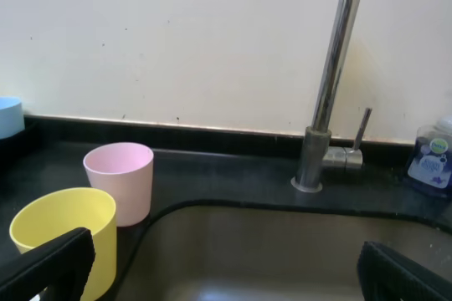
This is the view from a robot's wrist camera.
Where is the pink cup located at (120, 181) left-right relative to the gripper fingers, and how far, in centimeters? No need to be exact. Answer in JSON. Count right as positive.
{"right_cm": -13}
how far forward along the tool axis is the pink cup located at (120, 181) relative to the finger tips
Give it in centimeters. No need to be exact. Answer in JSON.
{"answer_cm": 16}
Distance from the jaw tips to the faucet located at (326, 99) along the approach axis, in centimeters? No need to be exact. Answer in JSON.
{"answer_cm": 30}
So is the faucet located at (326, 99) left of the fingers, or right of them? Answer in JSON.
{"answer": "right"}
